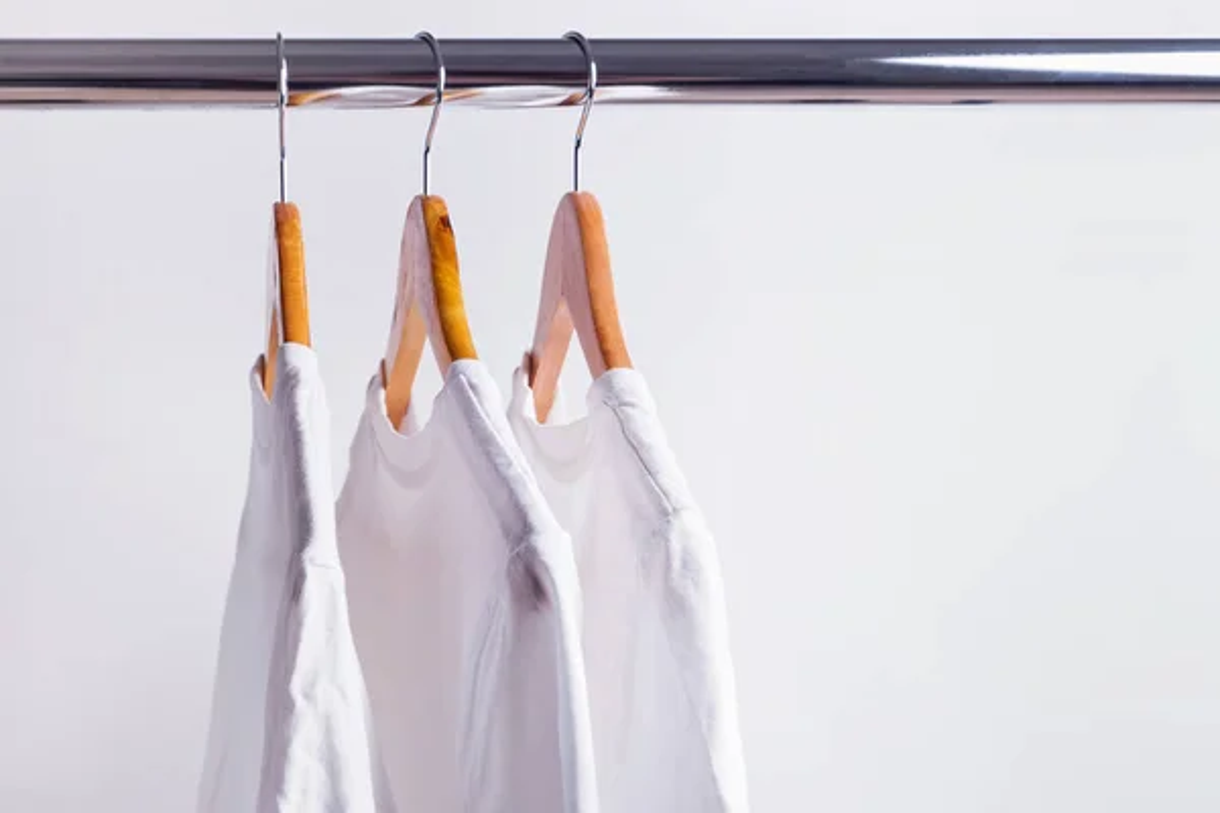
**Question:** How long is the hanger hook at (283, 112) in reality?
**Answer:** about 7.4 centimeters

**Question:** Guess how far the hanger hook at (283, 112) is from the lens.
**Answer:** about 103.0 centimeters

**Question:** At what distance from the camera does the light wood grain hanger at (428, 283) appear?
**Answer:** about 103.8 centimeters

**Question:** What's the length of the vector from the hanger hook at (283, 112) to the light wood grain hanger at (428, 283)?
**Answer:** about 10.1 centimeters

